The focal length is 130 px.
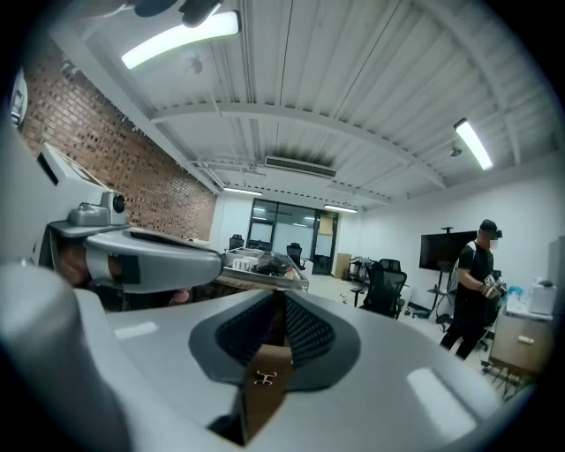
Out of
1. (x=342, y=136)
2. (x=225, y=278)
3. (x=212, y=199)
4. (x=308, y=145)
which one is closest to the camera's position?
(x=225, y=278)

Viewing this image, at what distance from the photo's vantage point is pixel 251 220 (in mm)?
4829

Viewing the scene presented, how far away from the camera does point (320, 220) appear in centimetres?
491.1

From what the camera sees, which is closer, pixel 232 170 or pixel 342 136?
pixel 342 136

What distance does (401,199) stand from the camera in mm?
2876

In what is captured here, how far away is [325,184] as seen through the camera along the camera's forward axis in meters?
3.035

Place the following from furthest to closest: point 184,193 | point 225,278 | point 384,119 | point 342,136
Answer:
point 184,193, point 342,136, point 384,119, point 225,278

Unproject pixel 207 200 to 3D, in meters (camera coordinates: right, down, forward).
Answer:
(-2.445, -0.836, 4.135)

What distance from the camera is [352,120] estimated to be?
1.419 m

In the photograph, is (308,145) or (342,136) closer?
(342,136)

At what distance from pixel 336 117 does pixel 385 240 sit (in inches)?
141.03

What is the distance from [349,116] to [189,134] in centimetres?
284.9

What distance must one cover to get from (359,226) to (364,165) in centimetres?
294.1

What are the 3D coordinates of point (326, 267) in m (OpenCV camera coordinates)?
(1.797, 1.656, 4.872)

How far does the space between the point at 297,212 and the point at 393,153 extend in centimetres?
361.8

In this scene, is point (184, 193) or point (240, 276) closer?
point (240, 276)

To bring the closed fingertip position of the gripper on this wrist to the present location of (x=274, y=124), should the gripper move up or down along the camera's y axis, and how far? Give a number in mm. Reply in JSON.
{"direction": "up", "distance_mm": 1649}

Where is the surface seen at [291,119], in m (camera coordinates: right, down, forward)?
(0.154, -1.391, 1.466)

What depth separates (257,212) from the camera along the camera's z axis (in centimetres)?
487.1

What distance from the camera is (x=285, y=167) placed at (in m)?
2.493

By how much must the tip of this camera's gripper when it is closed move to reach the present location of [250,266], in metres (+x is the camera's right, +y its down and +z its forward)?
(-0.134, 0.140, 0.498)

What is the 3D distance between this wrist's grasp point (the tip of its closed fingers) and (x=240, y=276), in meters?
0.417

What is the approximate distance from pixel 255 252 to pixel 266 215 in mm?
3877

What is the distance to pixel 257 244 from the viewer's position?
484.1 cm

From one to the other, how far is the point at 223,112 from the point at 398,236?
4.621 metres

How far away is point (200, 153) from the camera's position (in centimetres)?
272.4

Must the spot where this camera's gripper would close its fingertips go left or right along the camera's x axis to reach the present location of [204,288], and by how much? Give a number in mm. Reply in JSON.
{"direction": "left", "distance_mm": 273}
